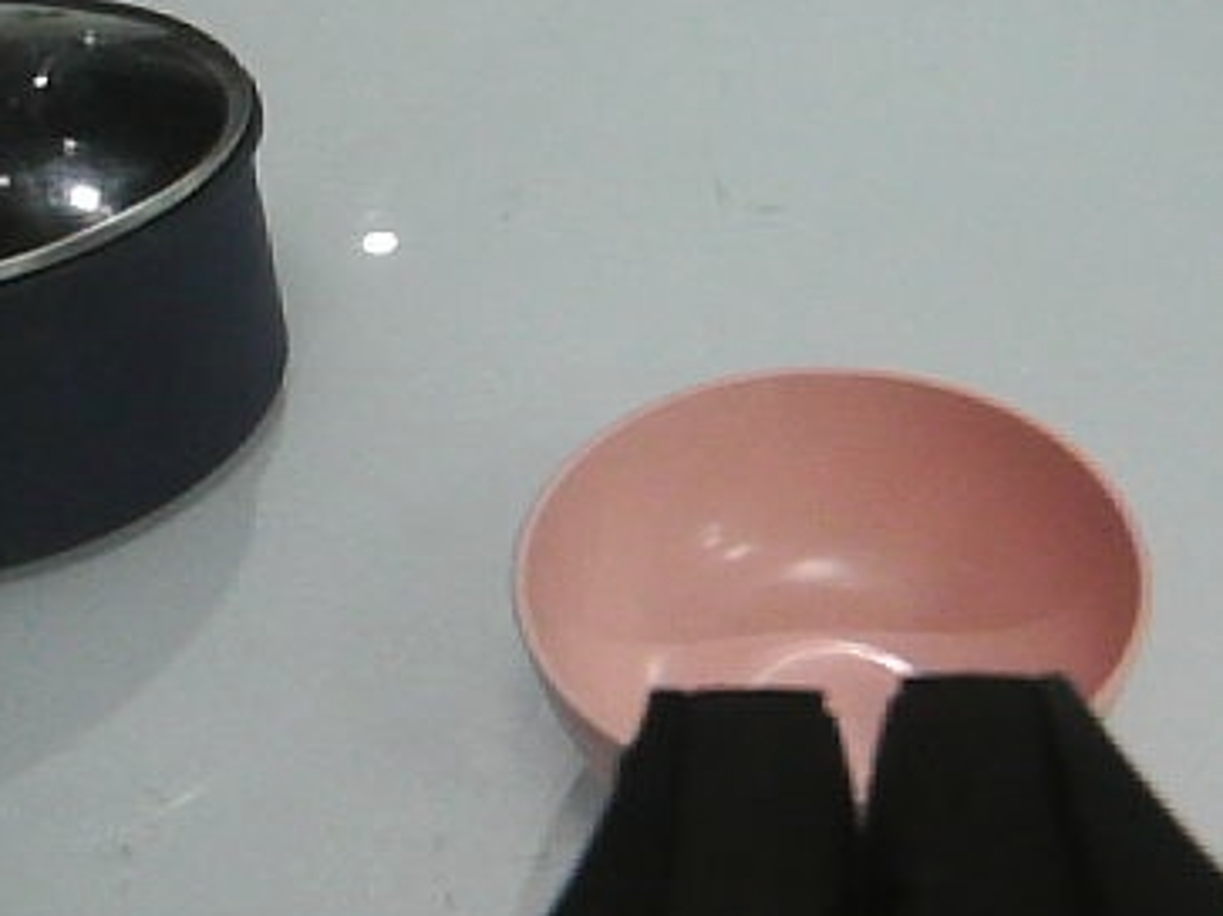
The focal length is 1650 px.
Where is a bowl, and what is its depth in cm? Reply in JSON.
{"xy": [833, 547], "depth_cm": 41.0}
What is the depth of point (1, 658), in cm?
40.7
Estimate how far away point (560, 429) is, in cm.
47.9
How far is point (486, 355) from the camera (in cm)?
50.8
